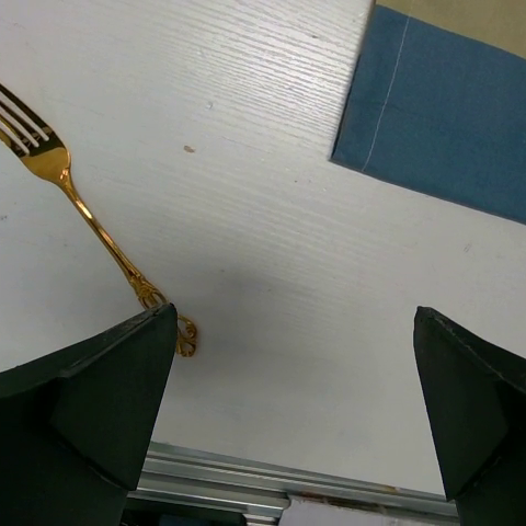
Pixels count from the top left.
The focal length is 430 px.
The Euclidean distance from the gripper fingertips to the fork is 203 millimeters.
